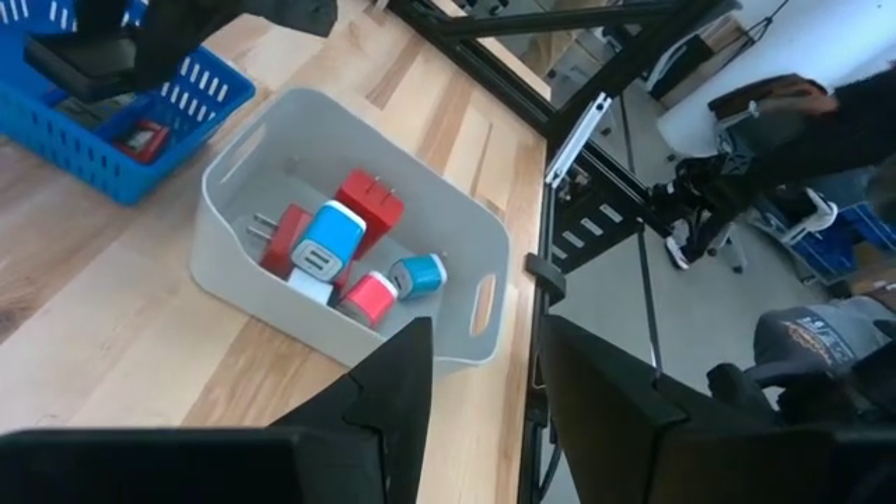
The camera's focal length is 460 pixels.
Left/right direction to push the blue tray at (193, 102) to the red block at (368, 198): right.
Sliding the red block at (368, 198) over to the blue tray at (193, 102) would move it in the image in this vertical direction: up.
